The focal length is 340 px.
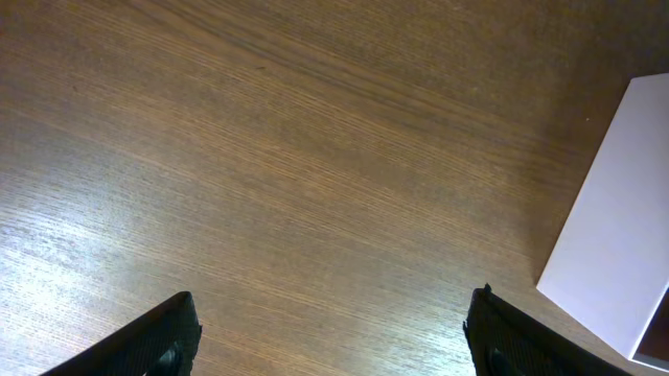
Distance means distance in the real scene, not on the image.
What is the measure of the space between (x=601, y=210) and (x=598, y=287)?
5.9cm

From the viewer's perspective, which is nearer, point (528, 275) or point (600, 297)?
point (600, 297)

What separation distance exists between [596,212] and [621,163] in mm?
40

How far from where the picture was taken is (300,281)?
291mm

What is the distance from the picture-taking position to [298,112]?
0.861ft

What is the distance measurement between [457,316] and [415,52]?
22.9 centimetres

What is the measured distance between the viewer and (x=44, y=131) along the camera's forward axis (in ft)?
0.846

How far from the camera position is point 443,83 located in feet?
0.861

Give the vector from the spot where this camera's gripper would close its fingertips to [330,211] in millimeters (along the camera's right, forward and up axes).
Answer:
(-3, 185, 15)

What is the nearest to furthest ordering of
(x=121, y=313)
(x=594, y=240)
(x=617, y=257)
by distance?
(x=617, y=257), (x=594, y=240), (x=121, y=313)

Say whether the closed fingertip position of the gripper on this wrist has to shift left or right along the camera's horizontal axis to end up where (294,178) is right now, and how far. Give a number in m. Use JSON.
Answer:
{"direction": "left", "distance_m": 0.032}

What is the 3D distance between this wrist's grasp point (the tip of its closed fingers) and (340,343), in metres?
0.234

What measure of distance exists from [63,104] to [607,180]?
1.380 feet

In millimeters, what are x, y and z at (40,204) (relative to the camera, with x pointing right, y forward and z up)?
(-237, 269, -12)

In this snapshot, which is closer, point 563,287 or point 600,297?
point 600,297

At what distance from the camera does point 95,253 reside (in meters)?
0.279

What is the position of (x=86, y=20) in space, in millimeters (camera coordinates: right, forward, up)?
(-181, 244, 123)

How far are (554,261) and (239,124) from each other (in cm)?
28.5

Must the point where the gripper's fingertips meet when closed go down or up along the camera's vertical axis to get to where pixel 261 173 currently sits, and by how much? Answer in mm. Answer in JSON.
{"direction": "up", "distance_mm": 46}

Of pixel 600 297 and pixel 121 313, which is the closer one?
pixel 600 297

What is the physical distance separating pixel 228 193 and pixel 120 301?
5.35 inches

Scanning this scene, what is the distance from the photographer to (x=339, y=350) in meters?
0.306

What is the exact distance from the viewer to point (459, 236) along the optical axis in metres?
0.289

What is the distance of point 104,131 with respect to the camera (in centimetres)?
26.0

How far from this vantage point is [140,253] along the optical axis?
281 millimetres

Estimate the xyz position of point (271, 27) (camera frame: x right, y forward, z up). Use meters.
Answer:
(-0.048, 0.250, 0.119)

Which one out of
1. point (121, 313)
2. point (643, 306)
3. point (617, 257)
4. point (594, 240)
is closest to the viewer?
point (643, 306)
